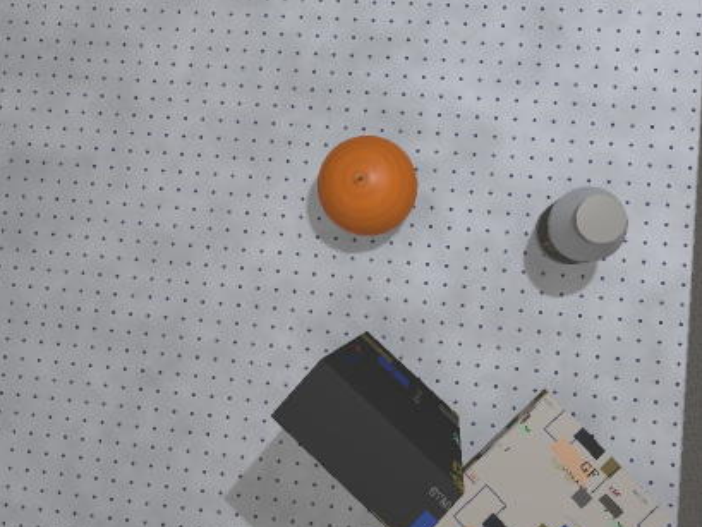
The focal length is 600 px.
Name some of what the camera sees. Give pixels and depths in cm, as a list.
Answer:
- bottle (582, 227): 36.0 cm
- box (380, 436): 30.6 cm

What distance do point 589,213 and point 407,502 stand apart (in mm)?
199

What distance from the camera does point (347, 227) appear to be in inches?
17.36

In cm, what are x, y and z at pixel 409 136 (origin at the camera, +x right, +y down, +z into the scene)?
(4.8, -10.4, 48.5)

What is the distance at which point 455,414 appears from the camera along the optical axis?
465 mm

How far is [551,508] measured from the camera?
0.44 metres

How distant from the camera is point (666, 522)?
1.404 ft

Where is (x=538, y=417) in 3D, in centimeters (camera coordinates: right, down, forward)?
(14.1, 11.5, 44.5)

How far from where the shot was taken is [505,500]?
0.45 m

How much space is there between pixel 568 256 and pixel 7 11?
0.52 meters

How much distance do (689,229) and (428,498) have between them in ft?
0.99

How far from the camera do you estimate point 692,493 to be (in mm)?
1085

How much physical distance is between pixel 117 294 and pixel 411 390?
0.27 m

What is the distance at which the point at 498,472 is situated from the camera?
448mm

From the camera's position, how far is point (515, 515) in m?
0.45
